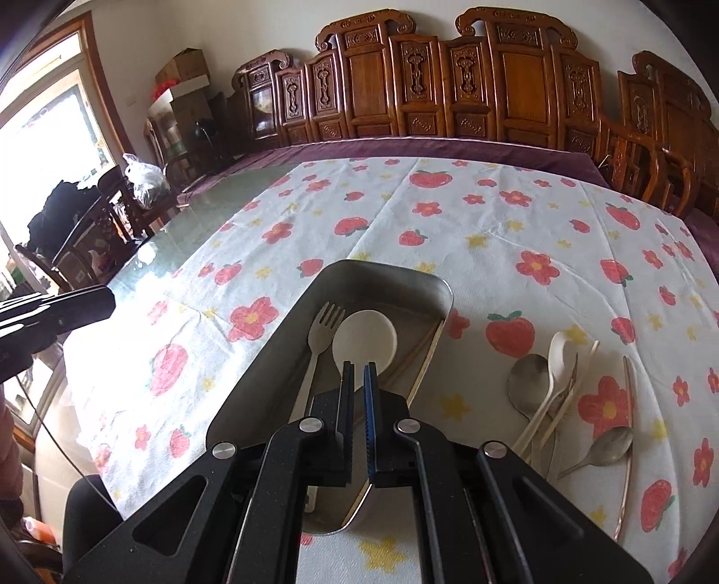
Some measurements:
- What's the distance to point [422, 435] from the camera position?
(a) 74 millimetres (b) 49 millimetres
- a
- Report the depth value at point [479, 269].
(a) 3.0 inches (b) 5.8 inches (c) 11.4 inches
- c
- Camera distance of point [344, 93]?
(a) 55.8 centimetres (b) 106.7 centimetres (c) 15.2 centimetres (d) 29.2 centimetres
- b
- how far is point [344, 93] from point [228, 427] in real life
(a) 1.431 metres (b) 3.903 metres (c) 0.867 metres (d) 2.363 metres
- a
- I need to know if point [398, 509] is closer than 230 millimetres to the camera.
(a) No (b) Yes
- b
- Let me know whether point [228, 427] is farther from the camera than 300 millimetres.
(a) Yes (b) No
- b
